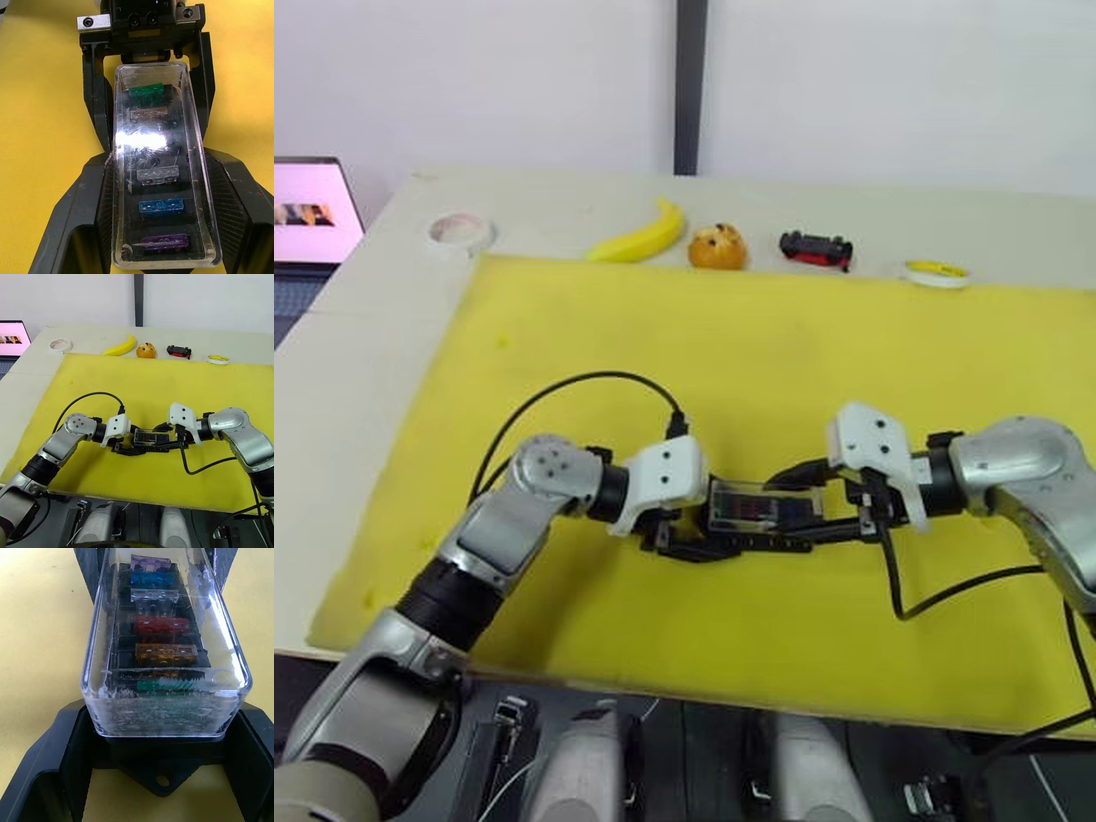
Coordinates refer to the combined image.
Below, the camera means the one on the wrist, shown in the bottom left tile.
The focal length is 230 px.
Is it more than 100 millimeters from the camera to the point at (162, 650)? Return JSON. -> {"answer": false}
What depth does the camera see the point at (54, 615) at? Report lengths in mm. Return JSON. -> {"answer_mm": 148}
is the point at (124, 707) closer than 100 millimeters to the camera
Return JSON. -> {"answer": true}
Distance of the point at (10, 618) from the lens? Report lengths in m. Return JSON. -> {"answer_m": 0.15}
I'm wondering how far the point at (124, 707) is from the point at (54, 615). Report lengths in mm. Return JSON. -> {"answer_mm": 115}
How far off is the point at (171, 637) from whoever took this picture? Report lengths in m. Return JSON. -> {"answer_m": 0.07}
